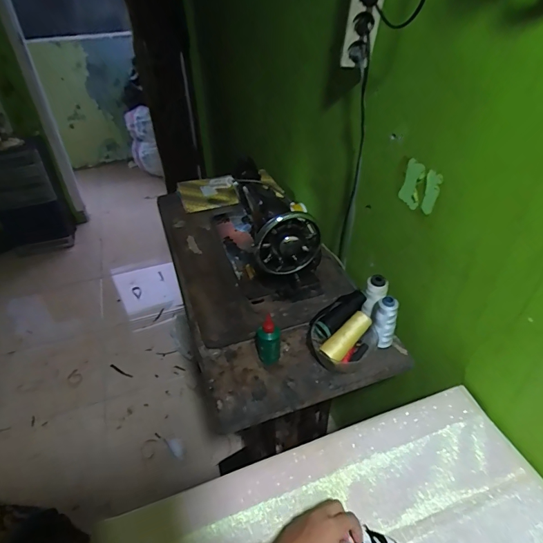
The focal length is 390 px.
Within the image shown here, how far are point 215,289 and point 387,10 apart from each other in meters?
0.600

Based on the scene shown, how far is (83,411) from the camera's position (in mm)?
1463

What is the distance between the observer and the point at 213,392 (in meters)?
0.696

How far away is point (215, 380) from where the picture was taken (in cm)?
71.4

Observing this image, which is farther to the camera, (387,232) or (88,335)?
(88,335)

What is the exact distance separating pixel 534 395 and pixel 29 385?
166.7cm

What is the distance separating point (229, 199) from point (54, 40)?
1839 millimetres

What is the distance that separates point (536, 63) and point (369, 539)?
2.002 ft

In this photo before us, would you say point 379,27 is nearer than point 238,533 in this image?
No

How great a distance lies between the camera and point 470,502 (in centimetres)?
54.7

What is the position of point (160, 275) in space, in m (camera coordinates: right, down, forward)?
(-0.595, 0.020, 2.072)

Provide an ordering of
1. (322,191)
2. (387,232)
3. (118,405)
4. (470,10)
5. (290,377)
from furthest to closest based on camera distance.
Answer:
(118,405) > (322,191) > (387,232) > (290,377) > (470,10)

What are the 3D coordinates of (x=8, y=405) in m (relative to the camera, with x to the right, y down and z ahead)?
(-0.994, 0.506, 1.461)

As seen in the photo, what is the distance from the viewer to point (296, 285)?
2.844 ft

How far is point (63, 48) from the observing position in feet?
7.323

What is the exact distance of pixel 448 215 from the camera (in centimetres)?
64.0

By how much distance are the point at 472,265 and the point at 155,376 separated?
1347mm

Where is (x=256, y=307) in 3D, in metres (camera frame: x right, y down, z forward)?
(-0.032, 0.078, 0.829)

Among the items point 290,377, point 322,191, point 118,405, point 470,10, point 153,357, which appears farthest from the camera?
point 153,357

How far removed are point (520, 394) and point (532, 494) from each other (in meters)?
0.138

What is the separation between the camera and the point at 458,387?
0.679m

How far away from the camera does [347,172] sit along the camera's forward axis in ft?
2.968

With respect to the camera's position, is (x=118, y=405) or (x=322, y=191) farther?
(x=118, y=405)
